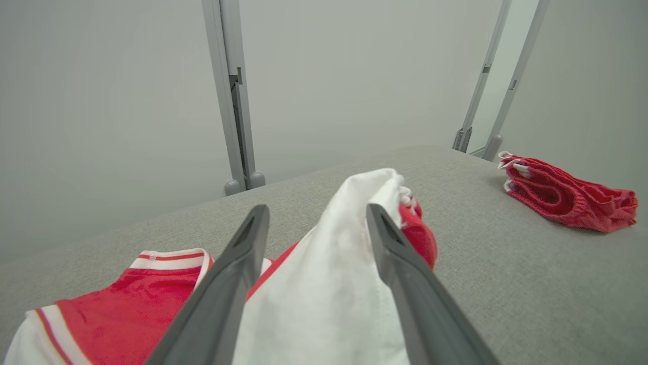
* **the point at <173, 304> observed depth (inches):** 7.6
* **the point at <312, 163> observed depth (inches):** 30.2
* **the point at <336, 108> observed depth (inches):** 28.1
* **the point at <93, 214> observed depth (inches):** 19.2
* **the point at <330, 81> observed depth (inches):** 26.1
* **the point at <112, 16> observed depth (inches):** 14.7
